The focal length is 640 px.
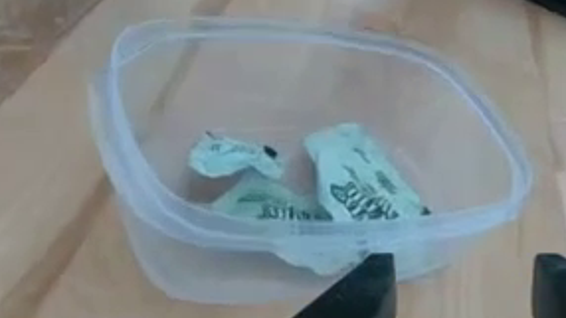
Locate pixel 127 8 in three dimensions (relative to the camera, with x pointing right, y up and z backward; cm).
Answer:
(-6.7, 6.7, -30.2)

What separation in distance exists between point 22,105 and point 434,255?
156 mm

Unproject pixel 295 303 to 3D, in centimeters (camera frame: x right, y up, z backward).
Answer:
(0.5, -4.8, -21.3)

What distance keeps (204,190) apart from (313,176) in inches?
1.70

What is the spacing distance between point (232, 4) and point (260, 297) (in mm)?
172

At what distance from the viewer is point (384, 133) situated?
292 mm

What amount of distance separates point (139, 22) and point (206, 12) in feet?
0.118

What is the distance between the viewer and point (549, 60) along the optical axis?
0.405 meters

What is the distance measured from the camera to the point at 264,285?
0.689 feet

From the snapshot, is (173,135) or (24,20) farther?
(24,20)

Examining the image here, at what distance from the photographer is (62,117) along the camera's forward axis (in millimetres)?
243

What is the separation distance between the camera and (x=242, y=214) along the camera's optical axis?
0.222 m

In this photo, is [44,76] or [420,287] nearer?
[420,287]

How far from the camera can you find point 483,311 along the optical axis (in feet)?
0.763

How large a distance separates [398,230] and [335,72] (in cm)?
13.6

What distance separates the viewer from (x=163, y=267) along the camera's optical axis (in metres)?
0.201

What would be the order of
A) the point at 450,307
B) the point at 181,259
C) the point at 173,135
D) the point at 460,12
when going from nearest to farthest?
the point at 181,259
the point at 450,307
the point at 173,135
the point at 460,12

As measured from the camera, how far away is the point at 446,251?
244 millimetres

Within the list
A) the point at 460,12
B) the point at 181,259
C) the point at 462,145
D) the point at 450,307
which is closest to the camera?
the point at 181,259

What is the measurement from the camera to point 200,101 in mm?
271

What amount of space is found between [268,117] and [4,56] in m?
0.099

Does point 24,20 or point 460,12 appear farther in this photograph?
point 460,12

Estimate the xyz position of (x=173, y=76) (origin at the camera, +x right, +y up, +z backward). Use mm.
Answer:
(-44, 34, -277)
